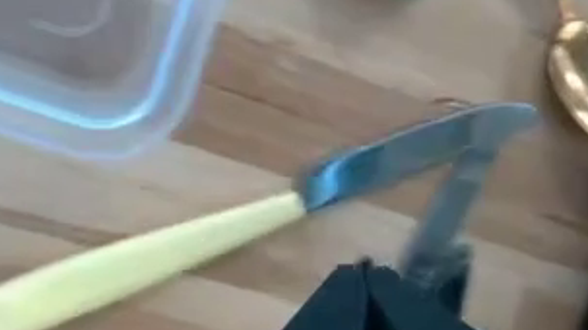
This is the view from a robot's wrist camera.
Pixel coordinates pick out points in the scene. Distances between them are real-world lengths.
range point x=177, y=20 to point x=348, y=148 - 76 millimetres
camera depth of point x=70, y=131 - 211 millimetres
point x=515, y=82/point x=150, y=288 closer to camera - point x=150, y=288
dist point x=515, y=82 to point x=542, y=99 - 15 millimetres
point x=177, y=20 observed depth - 218 millimetres
